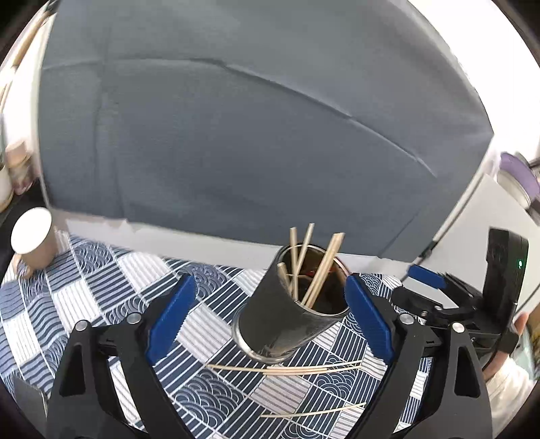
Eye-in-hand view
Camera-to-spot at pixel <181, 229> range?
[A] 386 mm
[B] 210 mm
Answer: [A]
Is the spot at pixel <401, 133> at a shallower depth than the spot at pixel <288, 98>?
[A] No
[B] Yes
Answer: [A]
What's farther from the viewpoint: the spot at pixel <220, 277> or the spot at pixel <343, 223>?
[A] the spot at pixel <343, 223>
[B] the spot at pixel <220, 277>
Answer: [A]
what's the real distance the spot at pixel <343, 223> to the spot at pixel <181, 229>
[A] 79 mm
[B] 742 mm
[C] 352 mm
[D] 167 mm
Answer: [C]
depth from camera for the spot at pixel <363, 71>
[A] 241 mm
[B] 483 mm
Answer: [A]
